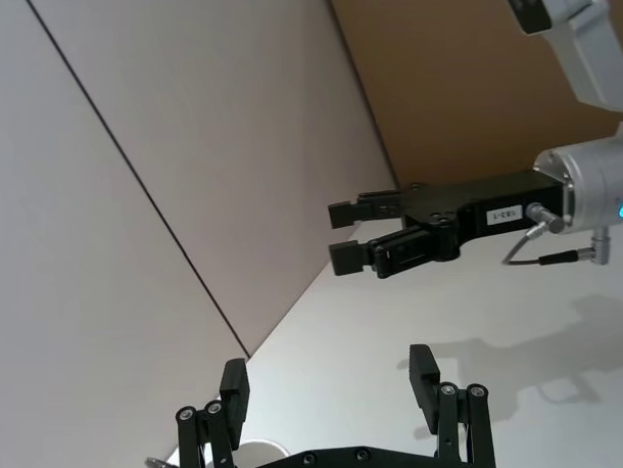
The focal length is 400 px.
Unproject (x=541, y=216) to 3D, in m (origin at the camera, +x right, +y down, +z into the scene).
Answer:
(0.138, -0.011, 0.240)

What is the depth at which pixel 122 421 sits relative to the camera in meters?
0.426

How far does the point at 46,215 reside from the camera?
1.286ft

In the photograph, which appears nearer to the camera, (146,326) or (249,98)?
(146,326)

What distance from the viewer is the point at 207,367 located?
0.517m

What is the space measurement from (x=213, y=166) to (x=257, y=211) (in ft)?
0.321

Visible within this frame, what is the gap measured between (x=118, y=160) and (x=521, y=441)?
47.5 centimetres

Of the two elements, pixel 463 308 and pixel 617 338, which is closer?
pixel 617 338

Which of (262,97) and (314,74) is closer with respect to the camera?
(262,97)

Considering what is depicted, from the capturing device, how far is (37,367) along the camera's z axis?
37.2 centimetres

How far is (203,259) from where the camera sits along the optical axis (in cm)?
53.0

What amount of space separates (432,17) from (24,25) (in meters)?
0.600

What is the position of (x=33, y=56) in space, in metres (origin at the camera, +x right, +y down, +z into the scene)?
(-0.277, -0.176, 0.397)

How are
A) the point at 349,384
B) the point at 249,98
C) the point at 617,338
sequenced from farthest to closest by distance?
the point at 249,98 > the point at 349,384 > the point at 617,338

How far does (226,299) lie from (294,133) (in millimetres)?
315

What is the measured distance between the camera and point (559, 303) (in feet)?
1.371

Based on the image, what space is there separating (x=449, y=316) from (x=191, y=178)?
0.367 meters

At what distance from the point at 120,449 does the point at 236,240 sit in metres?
0.283

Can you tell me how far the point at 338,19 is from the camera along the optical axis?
32.78 inches

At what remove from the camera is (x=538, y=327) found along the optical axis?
1.316 feet

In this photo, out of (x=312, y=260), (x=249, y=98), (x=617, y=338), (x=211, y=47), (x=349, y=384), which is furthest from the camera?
(x=312, y=260)

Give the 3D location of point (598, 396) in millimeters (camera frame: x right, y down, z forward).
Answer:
(226, 128, 314)

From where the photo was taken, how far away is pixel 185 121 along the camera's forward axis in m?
0.529
